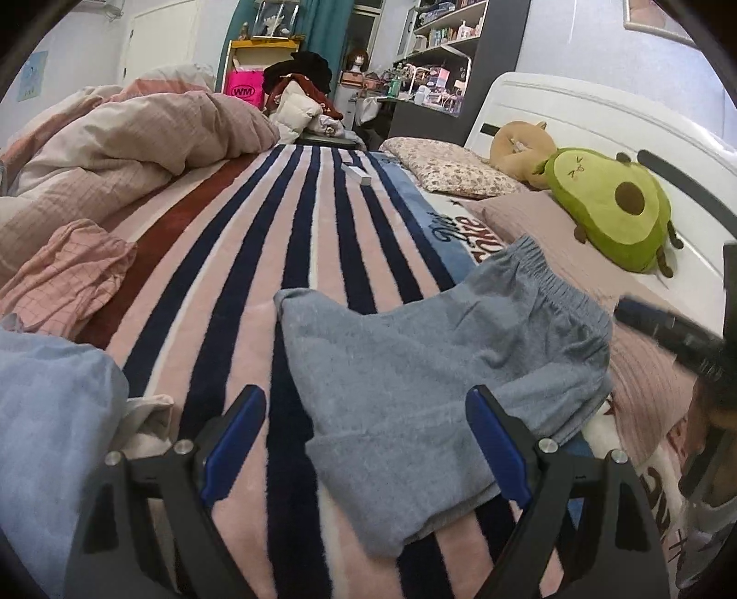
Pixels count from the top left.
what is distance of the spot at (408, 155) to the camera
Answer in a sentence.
The camera sees the spot at (408, 155) at a depth of 91.7 centimetres.

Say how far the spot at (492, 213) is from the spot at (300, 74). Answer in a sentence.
The actual distance between the spot at (492, 213) and the spot at (300, 74) is close to 164.8 centimetres.

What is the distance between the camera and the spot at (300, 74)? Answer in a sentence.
The spot at (300, 74) has a depth from the camera of 130.9 centimetres.

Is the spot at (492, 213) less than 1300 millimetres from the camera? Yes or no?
yes

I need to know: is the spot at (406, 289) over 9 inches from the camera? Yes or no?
yes

